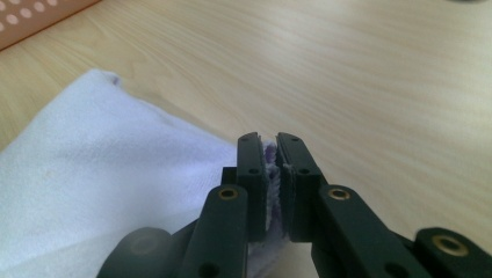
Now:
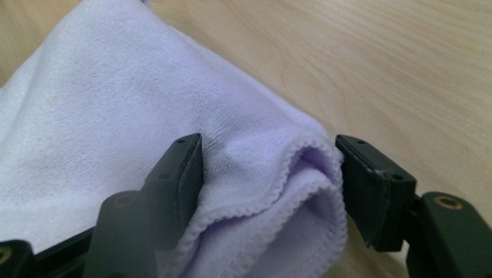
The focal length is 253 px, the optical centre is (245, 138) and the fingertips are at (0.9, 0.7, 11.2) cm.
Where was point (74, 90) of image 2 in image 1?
[64, 163]
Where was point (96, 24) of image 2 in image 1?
[80, 107]
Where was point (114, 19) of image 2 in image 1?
[94, 101]
